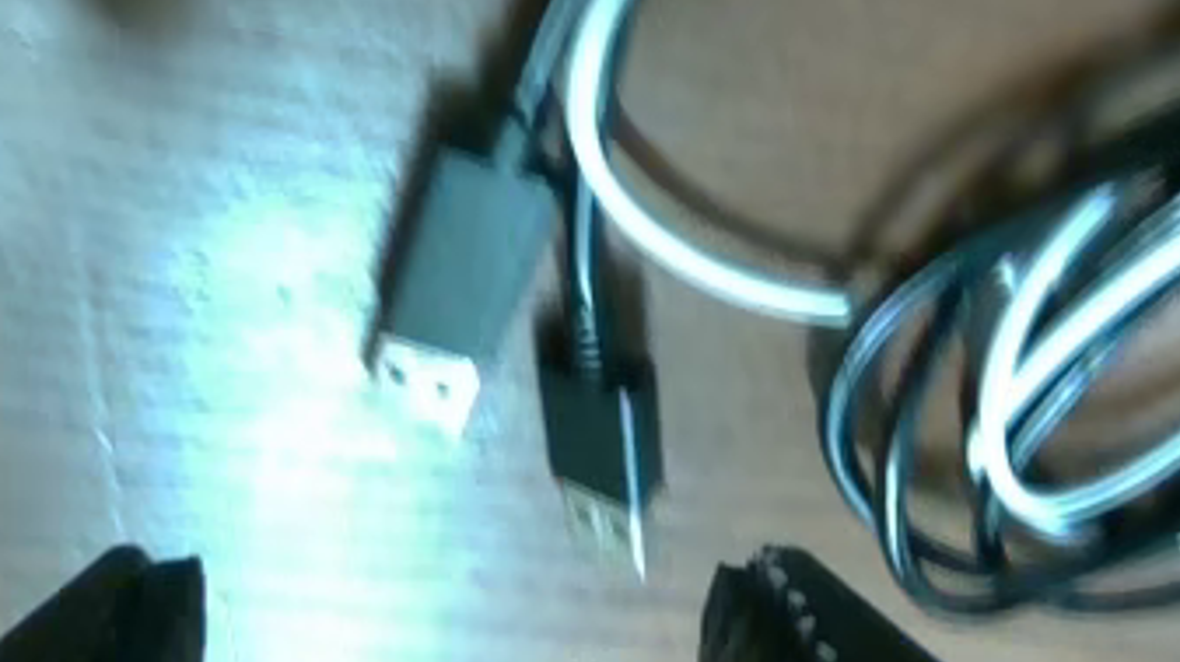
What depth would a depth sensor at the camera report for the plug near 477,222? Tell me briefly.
Approximately 0.133 meters.
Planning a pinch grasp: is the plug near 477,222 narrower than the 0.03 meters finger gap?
Yes.
